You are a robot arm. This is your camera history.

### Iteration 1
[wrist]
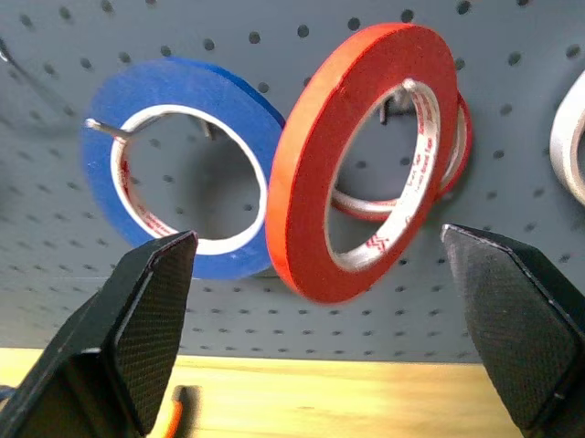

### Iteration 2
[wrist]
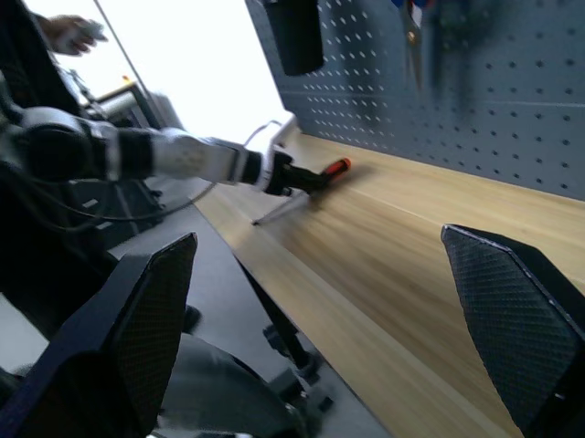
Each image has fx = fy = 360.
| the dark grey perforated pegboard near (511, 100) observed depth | 14 inches |
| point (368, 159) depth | 24 inches |
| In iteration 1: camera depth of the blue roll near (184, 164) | 8 inches |
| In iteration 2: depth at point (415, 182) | 19 inches |
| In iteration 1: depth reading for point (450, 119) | 7 inches |
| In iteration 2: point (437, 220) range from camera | 16 inches |
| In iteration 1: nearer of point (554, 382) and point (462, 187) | point (554, 382) |
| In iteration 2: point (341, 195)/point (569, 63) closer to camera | point (569, 63) |
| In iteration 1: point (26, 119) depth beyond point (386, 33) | 4 inches |
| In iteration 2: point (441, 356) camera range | 11 inches |
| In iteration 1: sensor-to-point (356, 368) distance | 12 inches |
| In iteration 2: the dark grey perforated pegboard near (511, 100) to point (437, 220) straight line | 6 inches |
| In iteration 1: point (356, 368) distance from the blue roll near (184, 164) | 8 inches |
